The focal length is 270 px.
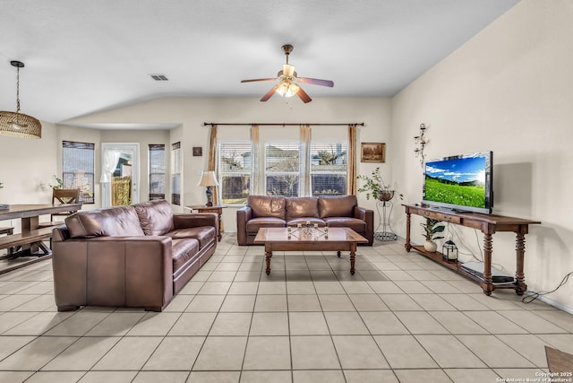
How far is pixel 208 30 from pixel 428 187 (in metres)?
3.61

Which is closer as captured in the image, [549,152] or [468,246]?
[549,152]

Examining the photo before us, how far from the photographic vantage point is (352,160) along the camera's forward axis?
575cm

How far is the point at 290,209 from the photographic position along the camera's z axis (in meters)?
5.19

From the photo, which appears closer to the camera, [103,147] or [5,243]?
[5,243]

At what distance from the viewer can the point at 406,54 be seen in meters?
3.92

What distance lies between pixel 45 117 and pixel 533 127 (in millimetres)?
7954

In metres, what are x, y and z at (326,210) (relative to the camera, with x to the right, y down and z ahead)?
(0.75, 0.36, 5.14)

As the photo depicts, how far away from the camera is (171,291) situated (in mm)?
2500

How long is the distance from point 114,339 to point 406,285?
272 centimetres

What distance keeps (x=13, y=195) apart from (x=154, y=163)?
259 centimetres

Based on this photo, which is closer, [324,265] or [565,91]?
[565,91]

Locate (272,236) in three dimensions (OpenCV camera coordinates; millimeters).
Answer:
(-176, 568, 3447)

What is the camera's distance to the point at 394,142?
5727 mm

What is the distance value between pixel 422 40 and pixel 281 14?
6.24 feet

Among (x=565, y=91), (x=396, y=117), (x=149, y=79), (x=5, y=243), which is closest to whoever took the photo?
(x=565, y=91)

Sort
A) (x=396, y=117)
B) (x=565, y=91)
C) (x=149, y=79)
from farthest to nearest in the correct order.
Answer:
(x=396, y=117) → (x=149, y=79) → (x=565, y=91)

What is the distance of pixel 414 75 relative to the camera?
4.70 metres

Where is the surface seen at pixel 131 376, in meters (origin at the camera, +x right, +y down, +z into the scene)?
(-0.90, 1.07, 1.57)

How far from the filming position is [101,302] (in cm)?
237

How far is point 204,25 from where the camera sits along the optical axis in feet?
10.5

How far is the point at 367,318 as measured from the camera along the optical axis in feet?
7.30

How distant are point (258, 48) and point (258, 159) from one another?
2433mm
